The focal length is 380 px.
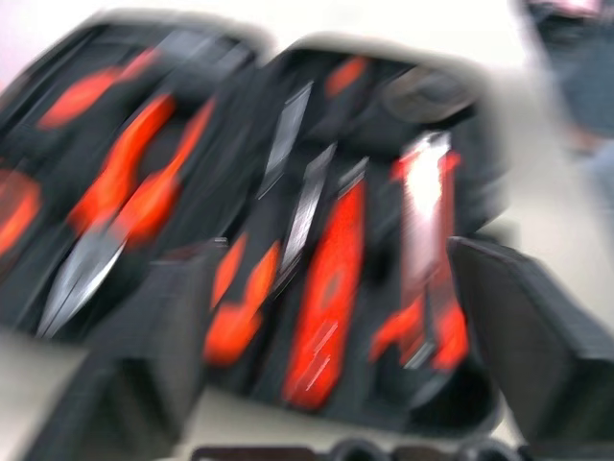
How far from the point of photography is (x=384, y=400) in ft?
0.475

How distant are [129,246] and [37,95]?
0.411ft

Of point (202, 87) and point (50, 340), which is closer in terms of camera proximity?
point (50, 340)

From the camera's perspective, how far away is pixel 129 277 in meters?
0.162

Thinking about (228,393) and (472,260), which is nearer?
(472,260)

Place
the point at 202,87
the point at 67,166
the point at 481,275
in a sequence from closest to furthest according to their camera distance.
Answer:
the point at 481,275 → the point at 67,166 → the point at 202,87

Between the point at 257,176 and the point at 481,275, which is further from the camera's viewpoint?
the point at 257,176

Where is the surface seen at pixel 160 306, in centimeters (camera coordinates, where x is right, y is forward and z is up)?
(-2.7, 7.0, -1.4)

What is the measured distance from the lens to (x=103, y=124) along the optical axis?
0.210 metres

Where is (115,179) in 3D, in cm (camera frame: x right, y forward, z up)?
(-9.5, 18.7, 2.6)

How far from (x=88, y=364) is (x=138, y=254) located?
0.113m

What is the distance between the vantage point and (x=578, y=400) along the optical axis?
2.46 inches

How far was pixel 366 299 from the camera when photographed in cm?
16.7

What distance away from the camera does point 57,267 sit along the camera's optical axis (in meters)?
0.162

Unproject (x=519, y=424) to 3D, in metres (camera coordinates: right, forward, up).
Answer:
(0.041, 0.074, -0.038)

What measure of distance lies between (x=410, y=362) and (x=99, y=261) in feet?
0.455

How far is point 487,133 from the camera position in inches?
8.77

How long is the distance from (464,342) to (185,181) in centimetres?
14.9

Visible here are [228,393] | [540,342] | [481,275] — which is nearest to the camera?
[540,342]

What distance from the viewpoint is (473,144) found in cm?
21.9

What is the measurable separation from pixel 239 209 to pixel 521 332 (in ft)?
0.455

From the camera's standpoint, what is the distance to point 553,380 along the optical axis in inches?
2.53

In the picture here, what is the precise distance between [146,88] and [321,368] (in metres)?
0.194
